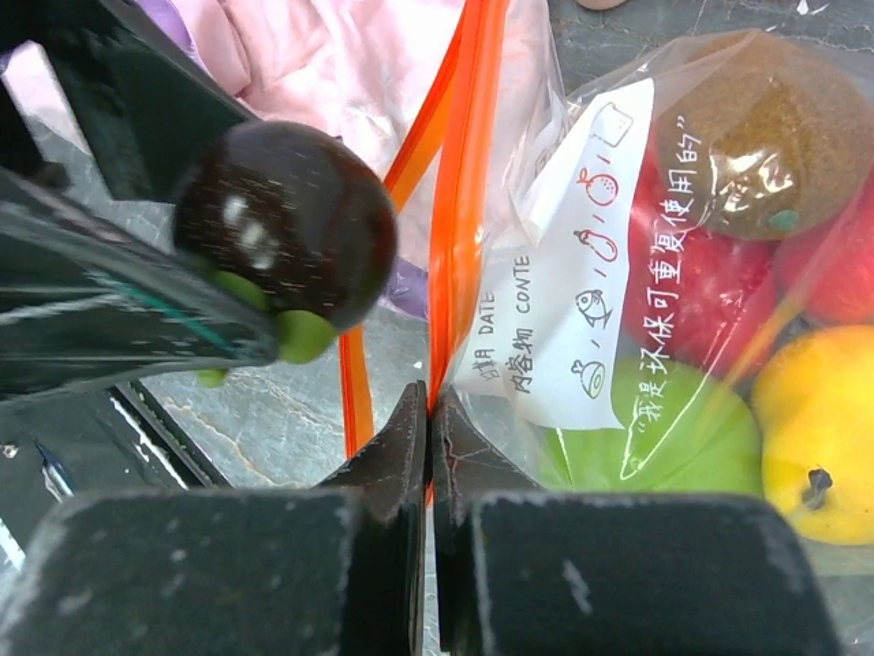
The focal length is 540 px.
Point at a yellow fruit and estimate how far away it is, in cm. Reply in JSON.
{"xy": [814, 390], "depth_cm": 18.3}
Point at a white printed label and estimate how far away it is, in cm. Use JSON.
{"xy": [541, 345], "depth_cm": 13.1}
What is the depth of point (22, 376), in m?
0.12
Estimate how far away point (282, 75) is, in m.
0.31
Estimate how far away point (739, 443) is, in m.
0.20
